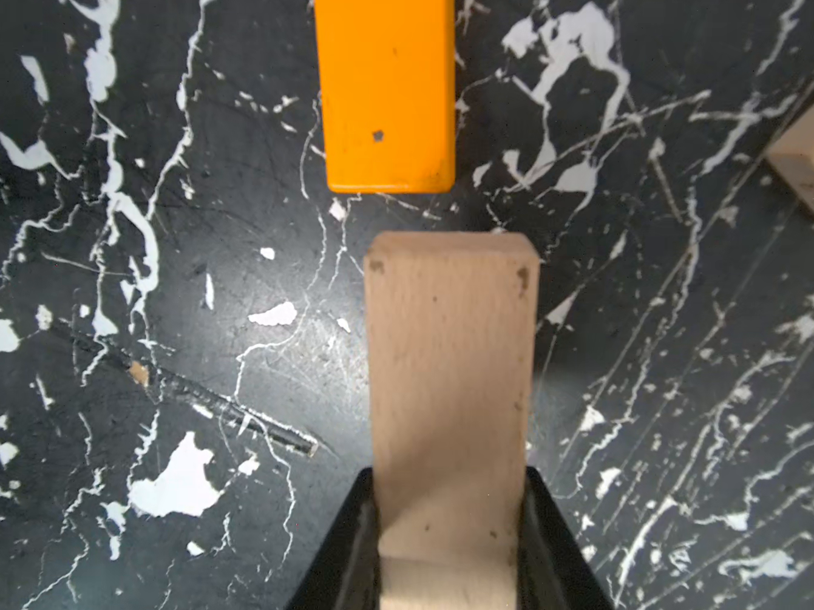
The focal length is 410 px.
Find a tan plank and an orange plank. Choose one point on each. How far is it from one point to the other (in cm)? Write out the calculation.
Tan plank: pixel (448, 359), depth ~ 6.8 cm
Orange plank: pixel (382, 44), depth ~ 8.6 cm
Offset across the image ~ 5.9 cm
Depth offset = 8.6 - 6.8 = 1.8 cm
Total distance = sqrt(offset across the image**2 + depth offset**2) = sqrt(5.9**2 + 1.8**2) = 6.2 cm
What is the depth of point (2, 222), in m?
0.123
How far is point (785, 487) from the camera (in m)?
0.116
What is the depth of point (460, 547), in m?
0.078
